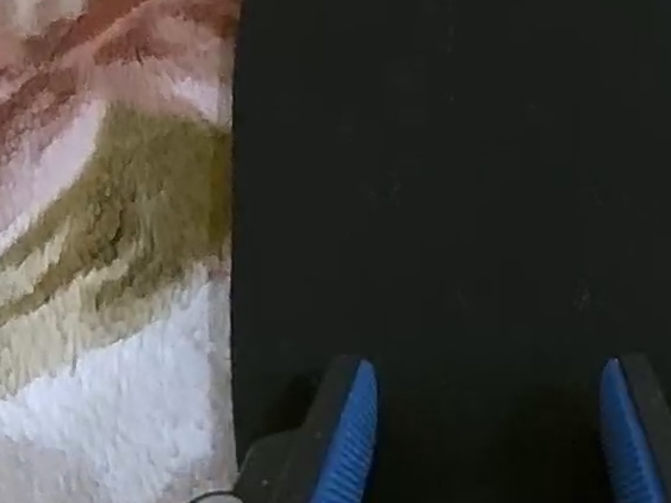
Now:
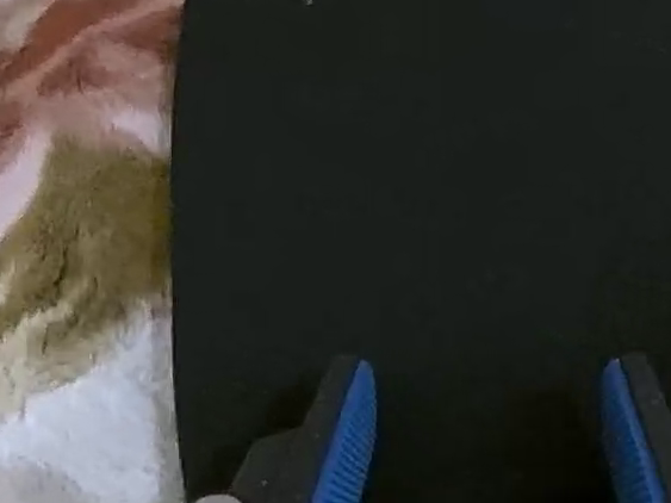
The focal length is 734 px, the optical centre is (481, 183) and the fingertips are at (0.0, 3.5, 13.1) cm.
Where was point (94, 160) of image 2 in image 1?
[152, 126]
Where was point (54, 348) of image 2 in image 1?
[108, 305]
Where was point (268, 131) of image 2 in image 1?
[330, 104]
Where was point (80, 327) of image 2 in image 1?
[136, 285]
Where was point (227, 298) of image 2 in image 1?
[280, 273]
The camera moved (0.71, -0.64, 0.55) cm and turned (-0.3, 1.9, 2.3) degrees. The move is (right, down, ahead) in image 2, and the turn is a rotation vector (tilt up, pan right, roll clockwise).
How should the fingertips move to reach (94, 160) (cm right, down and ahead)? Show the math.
Match in image 1: (152, 126)
Lens distortion: too large to triangulate
Depth ≈ 17.1 cm
Right of the camera ≈ -10.0 cm
Down from the camera ≈ -0.6 cm
From the fingertips = (right, down, depth) − fingertips = (-10.0, -0.6, 17.1) − (0.0, 3.5, 13.1) = (-10.0, -4.1, 4.0) cm
Between the fingers? no
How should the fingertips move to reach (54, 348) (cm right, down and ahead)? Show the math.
Match in image 1: (108, 305)
Lens distortion: too large to triangulate
Depth ≈ 13.6 cm
Right of the camera ≈ -9.2 cm
Down from the camera ≈ 3.6 cm
From the fingertips = (right, down, depth) − fingertips = (-9.2, 3.6, 13.6) − (0.0, 3.5, 13.1) = (-9.2, 0.1, 0.5) cm
Between the fingers? no
